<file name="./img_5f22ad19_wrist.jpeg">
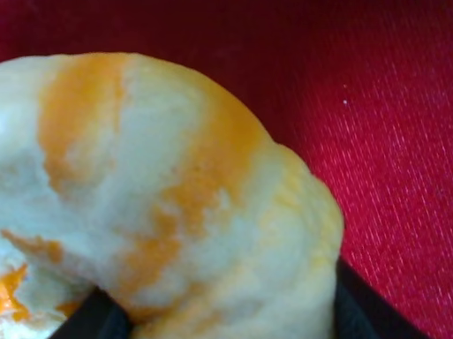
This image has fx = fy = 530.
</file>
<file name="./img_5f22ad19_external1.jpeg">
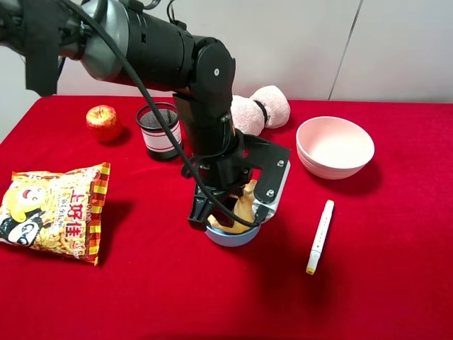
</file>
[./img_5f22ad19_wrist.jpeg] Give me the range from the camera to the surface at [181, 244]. About 8.9 centimeters.
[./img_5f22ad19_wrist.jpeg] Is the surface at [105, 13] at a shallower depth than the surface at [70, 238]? No
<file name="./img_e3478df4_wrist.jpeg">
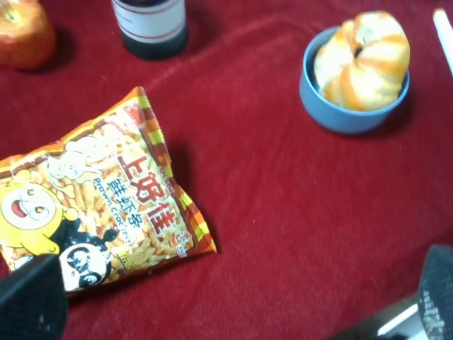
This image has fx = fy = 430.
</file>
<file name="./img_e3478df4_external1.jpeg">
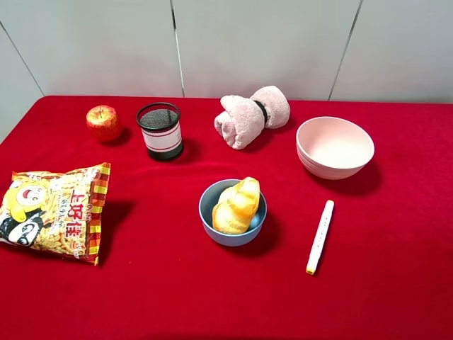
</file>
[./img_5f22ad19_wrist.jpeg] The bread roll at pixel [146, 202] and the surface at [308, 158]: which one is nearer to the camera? The bread roll at pixel [146, 202] sits closer.
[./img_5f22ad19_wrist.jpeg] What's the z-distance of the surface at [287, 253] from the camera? The depth is 9.5 centimeters.
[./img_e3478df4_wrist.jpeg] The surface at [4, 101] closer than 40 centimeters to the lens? No
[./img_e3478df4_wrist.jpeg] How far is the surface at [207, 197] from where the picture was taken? The camera is 45.2 centimeters from the surface at [207, 197].
